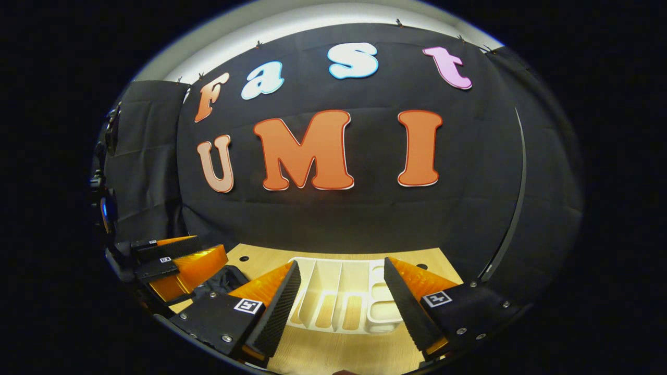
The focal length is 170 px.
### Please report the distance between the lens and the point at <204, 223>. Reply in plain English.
Maybe 86 cm.

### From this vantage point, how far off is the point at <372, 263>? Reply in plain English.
Its depth is about 43 cm.

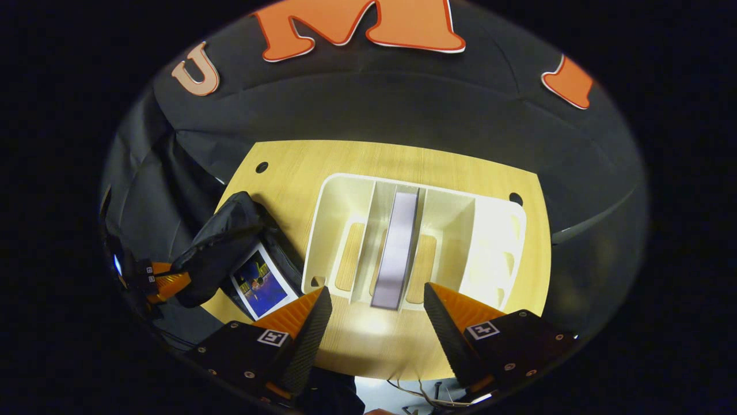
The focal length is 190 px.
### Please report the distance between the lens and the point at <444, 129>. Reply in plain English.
Maybe 39 cm.

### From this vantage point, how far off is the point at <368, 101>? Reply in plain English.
Its depth is about 34 cm.

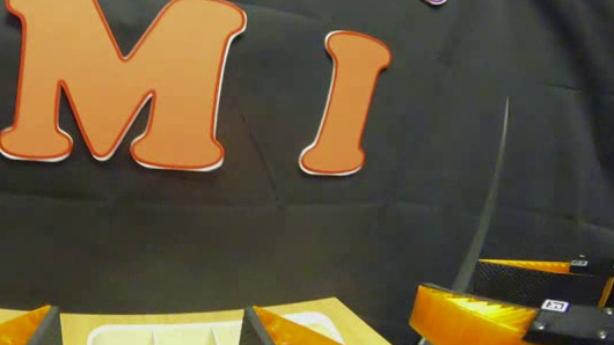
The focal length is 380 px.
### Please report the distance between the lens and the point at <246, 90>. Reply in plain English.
Maybe 58 cm.

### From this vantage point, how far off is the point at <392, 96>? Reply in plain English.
Its depth is about 76 cm.

